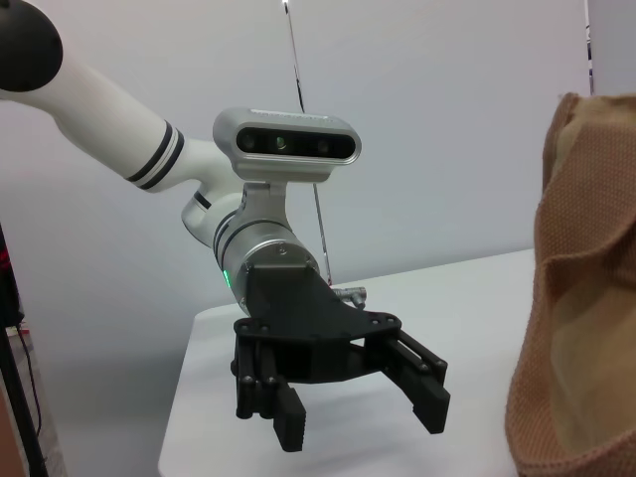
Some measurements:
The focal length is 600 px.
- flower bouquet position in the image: Not in view.
